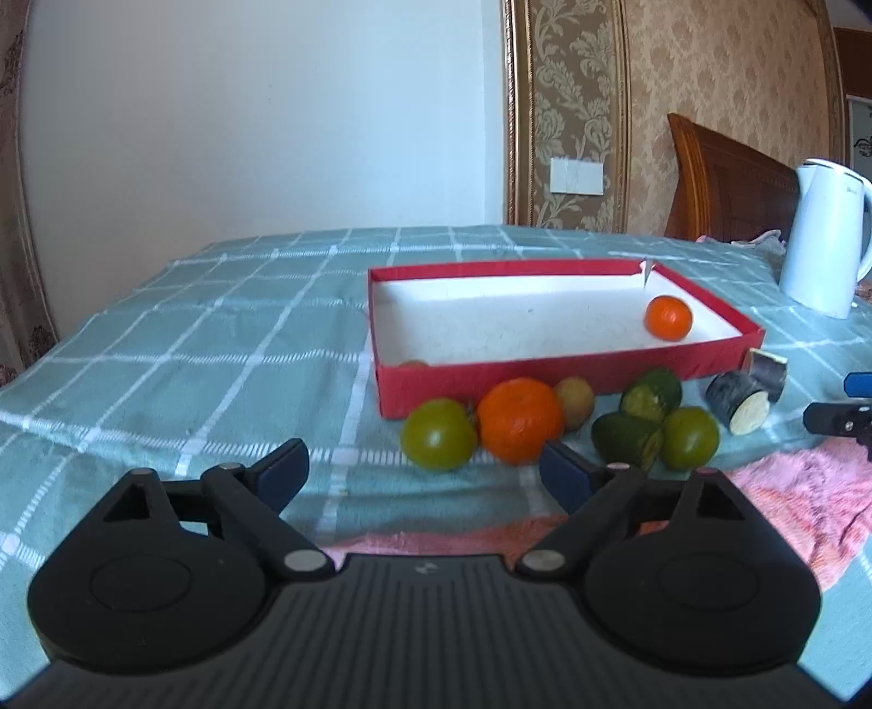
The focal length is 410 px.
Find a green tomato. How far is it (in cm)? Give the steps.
Position in the image: (437, 439)
Edges: (405, 453), (469, 421)
Apparent span = √((469 − 405)² + (453 − 421)²) = 72 px
Physical span ≈ 3.3 cm
Depth = focal length × physical span / apparent span = 410 × 3.3 / 72 = 18.8 cm
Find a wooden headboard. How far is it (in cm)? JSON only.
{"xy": [734, 193], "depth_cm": 105.2}
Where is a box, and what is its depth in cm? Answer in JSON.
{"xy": [485, 323], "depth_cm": 33.4}
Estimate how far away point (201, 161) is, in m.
0.75
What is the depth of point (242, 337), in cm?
32.4
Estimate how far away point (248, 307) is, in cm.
38.7
